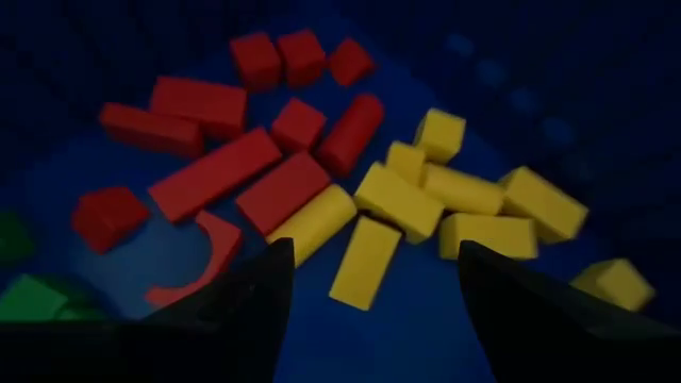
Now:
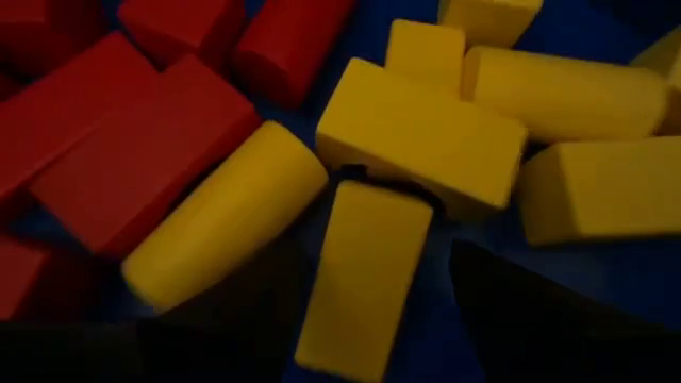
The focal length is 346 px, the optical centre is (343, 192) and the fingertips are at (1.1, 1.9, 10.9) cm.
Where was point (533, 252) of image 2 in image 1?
[442, 262]
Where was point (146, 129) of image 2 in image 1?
[284, 182]
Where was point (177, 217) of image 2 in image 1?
[295, 221]
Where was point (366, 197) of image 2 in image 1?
[371, 224]
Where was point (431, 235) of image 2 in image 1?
[399, 246]
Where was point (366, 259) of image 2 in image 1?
[369, 251]
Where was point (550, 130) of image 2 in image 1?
[454, 207]
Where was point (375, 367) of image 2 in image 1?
[367, 300]
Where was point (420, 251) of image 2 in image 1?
[393, 252]
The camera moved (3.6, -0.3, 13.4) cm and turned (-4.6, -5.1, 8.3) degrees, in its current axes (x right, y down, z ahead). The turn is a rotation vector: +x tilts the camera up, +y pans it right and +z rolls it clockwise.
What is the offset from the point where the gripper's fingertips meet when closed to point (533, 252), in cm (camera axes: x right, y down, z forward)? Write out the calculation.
In image 1: (442, 262)
Lens distortion: small
Without the rotation = (442, 262) rotated by (4.6, 5.1, -8.3) degrees = (482, 218)
Disparity in x = 482 - 533 = -51 px
Pixels from centre = 482 - 343 = 139 px
Depth = (focal length × move right - pixels from centre × move ahead) / disparity = (346 × 3.6 - 139 × 13.4) / (-51) = (1245.6 - 1862.6) / (-51) = -617 / (-51) = 12.1 cm
Right of the camera = (x - centre x) × depth / focal length = (533 - 343) × 12.1 / 346 = 6.6 cm
Down from the camera = (y - centre y) × depth / focal length = (252 - 192) × 12.1 / 346 = 2.1 cm
Offset = (right, down, depth) - fingertips = (6.6, 2.1, 12.1) - (1.1, 1.9, 10.9) = (5.5, 0.2, 1.2) cm
Between the fingers? no
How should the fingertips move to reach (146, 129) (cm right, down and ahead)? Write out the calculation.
In image 1: (284, 182)
Lens distortion: small
Without the rotation = (284, 182) rotated by (4.6, 5.1, -8.3) degrees = (312, 161)
Disparity in x = 312 - 146 = 166 px
Pixels from centre = 312 - 343 = -31 px
Depth = (focal length × move right - pixels from centre × move ahead) / disparity = (346 × 3.6 - (-31) × 13.4) / 166 = (1245.6 - (-415.4)) / 166 = 1661 / 166 = 10.0 cm
Right of the camera = (x - centre x) × depth / focal length = (146 - 343) × 10.0 / 346 = -5.7 cm
Down from the camera = (y - centre y) × depth / focal length = (129 - 192) × 10.0 / 346 = -1.8 cm
Offset = (right, down, depth) - fingertips = (-5.7, -1.8, 10.0) - (1.1, 1.9, 10.9) = (-6.8, -3.7, -0.9) cm
Between the fingers? no
